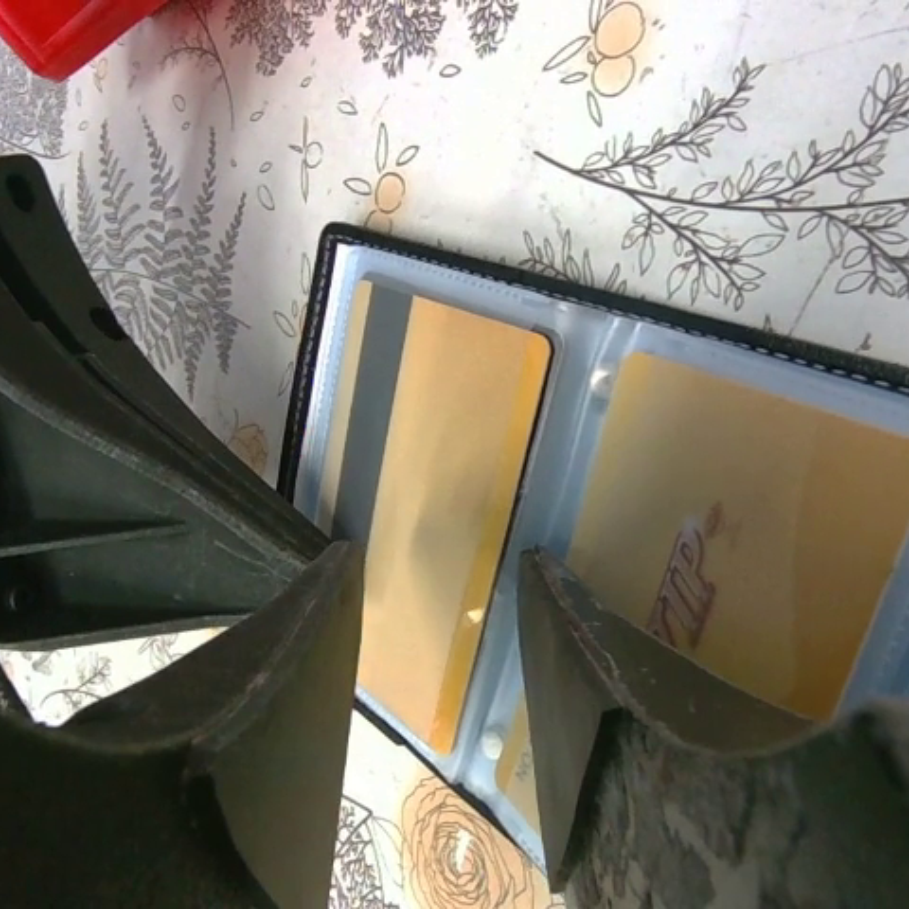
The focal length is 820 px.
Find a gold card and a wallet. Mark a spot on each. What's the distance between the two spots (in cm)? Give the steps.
Gold card: pixel (756, 493), depth ≈ 12.2 cm
Wallet: pixel (879, 531), depth ≈ 11.0 cm
Difference in the image plane ≈ 1.3 cm
Depth difference = 12.2 − 11.0 = 1.2 cm
Distance = √(difference in the image plane² + depth difference²) = √(1.3² + 1.2²) = 1.8 cm
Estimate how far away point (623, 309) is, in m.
0.141
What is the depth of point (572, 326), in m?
0.145
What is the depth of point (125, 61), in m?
0.269
